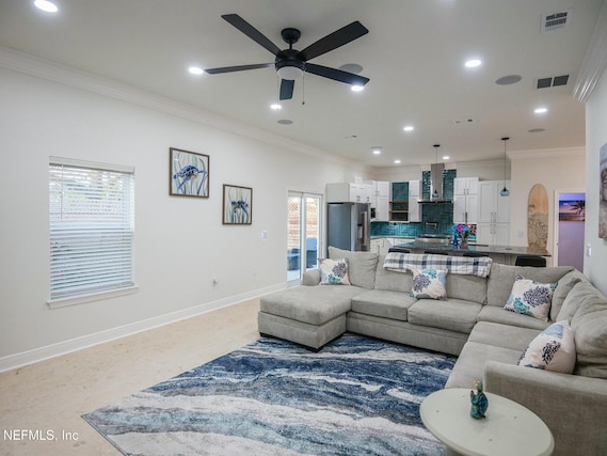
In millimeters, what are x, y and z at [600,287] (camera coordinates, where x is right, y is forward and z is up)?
(2637, 2962, -530)

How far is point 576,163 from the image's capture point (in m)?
6.82

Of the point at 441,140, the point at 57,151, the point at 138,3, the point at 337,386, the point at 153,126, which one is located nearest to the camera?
the point at 138,3

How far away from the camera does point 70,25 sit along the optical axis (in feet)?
8.61

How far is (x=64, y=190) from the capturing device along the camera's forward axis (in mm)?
3423

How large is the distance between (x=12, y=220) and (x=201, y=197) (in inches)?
84.3

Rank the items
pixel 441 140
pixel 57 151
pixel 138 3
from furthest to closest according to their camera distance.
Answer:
pixel 441 140, pixel 57 151, pixel 138 3

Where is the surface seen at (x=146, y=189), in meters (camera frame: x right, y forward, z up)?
(-1.96, 4.13, 0.48)

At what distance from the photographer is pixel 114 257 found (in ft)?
12.7

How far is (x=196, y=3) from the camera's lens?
92.8 inches

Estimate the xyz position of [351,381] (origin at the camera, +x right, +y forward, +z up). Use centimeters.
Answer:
(41, 285, -132)

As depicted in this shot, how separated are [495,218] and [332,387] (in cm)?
684

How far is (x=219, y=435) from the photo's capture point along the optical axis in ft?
7.05

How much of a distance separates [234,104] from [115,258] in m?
2.45

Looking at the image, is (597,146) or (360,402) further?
(597,146)

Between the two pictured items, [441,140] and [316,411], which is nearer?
[316,411]

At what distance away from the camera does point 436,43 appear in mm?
2861

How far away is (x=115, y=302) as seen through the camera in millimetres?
3845

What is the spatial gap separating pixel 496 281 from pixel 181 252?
12.8 ft

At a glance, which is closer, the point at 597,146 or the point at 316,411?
the point at 316,411

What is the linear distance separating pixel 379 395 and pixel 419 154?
632cm

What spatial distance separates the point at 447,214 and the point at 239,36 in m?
7.79

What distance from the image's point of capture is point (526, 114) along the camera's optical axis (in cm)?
474
